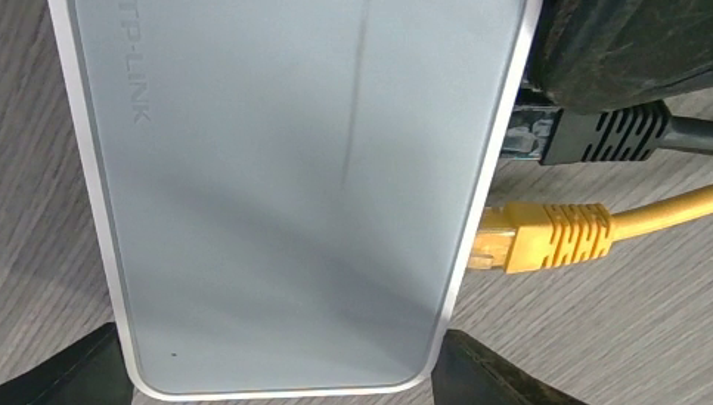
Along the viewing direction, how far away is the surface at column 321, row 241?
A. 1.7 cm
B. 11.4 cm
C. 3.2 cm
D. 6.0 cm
B.
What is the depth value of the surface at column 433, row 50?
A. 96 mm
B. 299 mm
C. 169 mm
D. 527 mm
A.
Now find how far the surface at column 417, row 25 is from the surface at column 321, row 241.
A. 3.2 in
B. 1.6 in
B.
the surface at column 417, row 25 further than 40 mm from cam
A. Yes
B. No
A.
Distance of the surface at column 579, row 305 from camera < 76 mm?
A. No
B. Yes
A.
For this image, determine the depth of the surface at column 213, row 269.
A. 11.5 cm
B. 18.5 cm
A.
